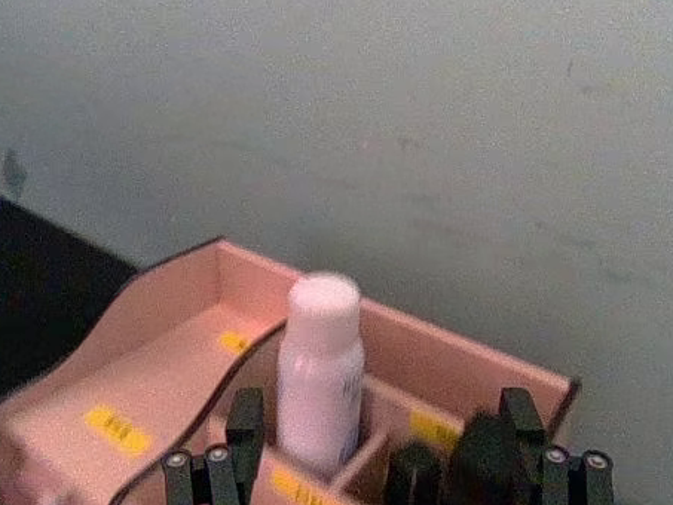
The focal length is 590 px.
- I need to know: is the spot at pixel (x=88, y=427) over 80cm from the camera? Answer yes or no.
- No
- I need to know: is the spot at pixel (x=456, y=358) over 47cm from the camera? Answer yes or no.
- No
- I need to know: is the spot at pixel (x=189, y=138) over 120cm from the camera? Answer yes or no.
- No
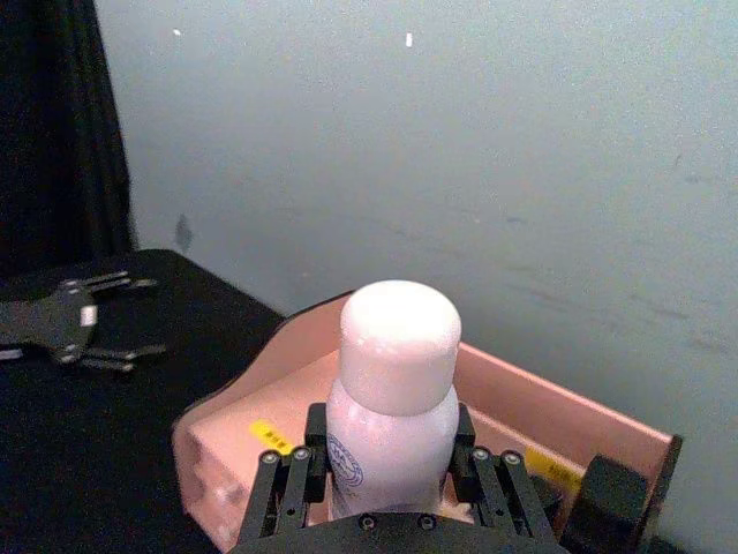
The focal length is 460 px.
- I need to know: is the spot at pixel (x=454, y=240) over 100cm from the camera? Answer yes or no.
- No
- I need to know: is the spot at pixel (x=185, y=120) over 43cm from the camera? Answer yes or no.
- Yes
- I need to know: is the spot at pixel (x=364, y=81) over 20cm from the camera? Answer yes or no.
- Yes
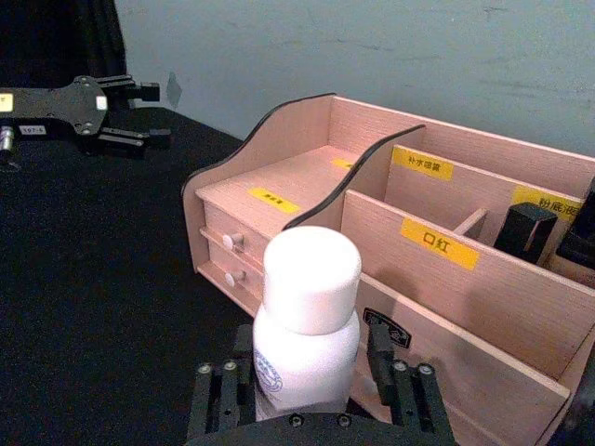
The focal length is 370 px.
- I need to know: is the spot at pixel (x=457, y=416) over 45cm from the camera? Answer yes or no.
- No
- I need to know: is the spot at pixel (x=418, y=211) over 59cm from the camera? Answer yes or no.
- No
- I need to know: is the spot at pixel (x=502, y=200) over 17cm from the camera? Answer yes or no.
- Yes
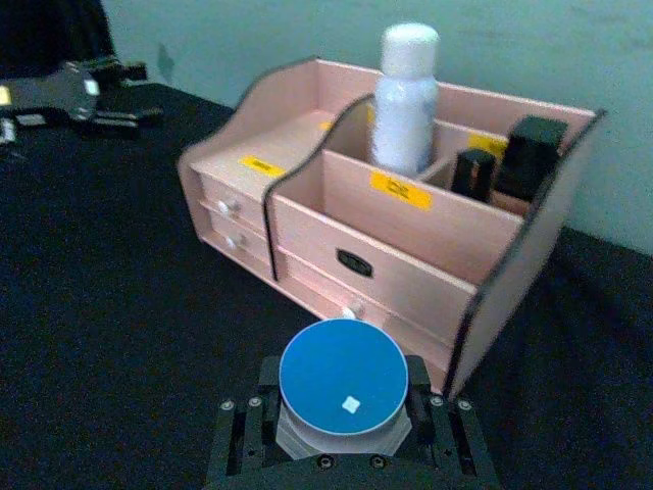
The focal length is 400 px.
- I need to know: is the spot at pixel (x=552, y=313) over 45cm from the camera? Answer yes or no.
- No
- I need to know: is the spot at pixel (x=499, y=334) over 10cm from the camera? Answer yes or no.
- Yes
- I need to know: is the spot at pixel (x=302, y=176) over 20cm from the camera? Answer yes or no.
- Yes
